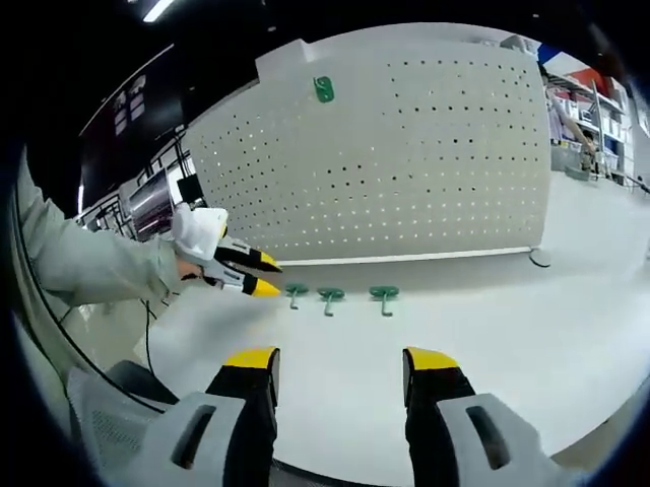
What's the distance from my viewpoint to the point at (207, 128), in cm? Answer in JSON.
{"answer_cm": 33.6}
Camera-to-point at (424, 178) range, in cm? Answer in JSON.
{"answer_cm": 29.8}
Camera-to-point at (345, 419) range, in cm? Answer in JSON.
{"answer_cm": 16.7}
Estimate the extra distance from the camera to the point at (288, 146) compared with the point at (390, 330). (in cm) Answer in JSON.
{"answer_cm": 6.9}
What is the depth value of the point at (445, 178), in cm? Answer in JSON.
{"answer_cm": 28.8}
